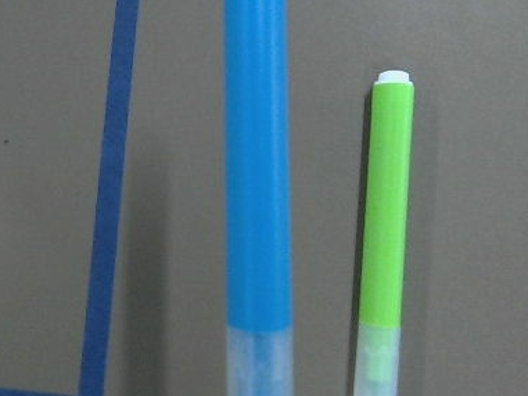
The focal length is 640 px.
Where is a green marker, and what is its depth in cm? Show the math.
Position in the image: (384, 247)
Opposite edges: (363, 247), (403, 249)
Span in pixels = sqrt((403 - 363)**2 + (249 - 247)**2) = 40 px
Physical span ~ 1.5 cm
Distance from the camera = focal length * physical span / span in pixels = 640 * 1.5 / 40 = 24.0 cm
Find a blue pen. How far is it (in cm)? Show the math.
Position in the image: (257, 137)
Opposite edges: (227, 181), (289, 180)
Span in pixels = sqrt((289 - 227)**2 + (181 - 180)**2) = 62 px
Physical span ~ 1.4 cm
Distance from the camera = focal length * physical span / span in pixels = 640 * 1.4 / 62 = 14.5 cm
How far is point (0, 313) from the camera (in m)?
0.258
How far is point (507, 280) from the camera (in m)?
0.246
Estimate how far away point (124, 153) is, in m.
0.266
